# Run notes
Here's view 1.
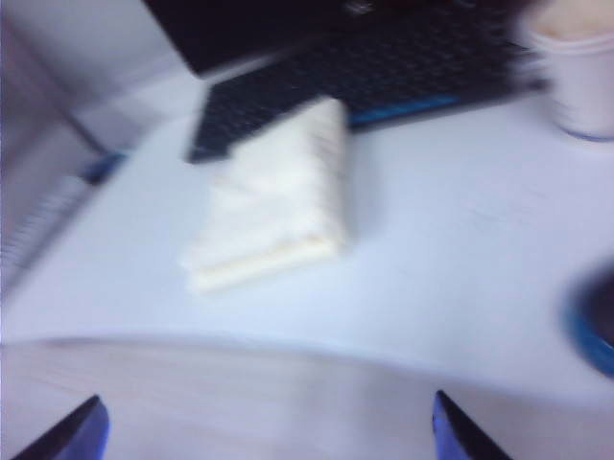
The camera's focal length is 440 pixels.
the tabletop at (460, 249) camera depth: 306 mm.
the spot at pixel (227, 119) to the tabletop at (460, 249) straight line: 416 mm.
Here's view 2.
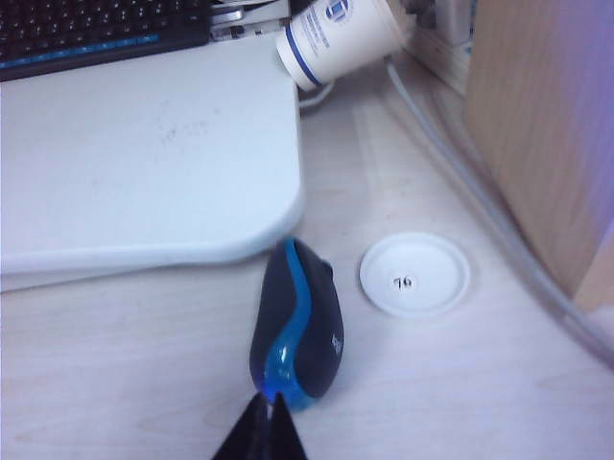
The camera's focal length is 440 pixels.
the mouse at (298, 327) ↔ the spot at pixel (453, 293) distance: 108 mm.
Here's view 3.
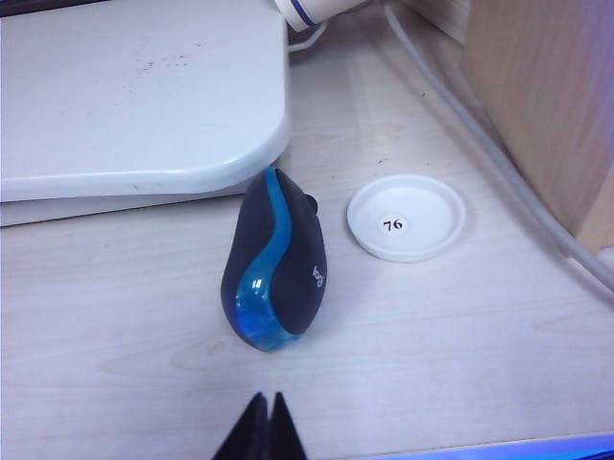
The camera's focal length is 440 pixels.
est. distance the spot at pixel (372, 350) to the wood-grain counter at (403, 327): 19 mm.
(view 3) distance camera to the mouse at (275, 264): 187 mm.
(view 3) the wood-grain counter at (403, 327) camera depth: 214 mm.
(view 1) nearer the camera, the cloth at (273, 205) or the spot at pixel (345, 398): The spot at pixel (345, 398).
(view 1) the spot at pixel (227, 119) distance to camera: 614 mm.
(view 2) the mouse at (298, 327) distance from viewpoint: 211 mm.
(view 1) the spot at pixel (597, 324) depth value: 226 mm.
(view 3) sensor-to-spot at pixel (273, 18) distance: 333 mm.
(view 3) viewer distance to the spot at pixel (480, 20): 297 mm.
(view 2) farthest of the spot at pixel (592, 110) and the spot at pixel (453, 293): The spot at pixel (453, 293).
